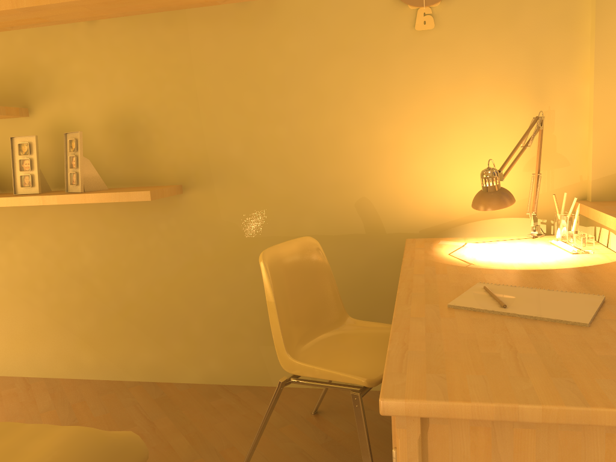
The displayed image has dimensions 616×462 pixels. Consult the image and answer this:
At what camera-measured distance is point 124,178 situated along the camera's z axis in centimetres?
251

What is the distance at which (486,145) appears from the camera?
216 centimetres

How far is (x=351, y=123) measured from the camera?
2252 millimetres

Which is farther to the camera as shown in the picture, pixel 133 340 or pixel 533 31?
pixel 133 340

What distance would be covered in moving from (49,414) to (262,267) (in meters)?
1.40

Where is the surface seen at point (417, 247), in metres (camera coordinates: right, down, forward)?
(0.41, 0.06, 1.98)

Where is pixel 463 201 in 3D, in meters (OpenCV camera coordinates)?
(0.64, -0.12, 2.21)

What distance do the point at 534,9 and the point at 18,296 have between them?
2732 millimetres

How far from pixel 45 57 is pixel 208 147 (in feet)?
2.95

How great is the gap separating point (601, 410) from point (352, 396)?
856 millimetres

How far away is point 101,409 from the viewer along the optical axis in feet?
7.88

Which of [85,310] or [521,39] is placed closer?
[521,39]

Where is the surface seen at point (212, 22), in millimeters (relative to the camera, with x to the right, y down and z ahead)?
(-412, -900, 2304)

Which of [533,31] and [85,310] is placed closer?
[533,31]

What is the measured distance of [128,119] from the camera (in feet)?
8.07

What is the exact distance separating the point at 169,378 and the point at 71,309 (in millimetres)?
614

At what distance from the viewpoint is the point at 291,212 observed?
2.37m

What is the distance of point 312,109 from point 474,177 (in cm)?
73

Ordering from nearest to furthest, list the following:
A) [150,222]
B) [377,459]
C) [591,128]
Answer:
[377,459] → [591,128] → [150,222]

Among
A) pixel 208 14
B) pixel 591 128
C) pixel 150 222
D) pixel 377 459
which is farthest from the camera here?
pixel 150 222

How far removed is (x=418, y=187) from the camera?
7.34 feet

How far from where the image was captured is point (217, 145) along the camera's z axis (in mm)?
2391

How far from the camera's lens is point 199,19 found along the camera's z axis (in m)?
2.31
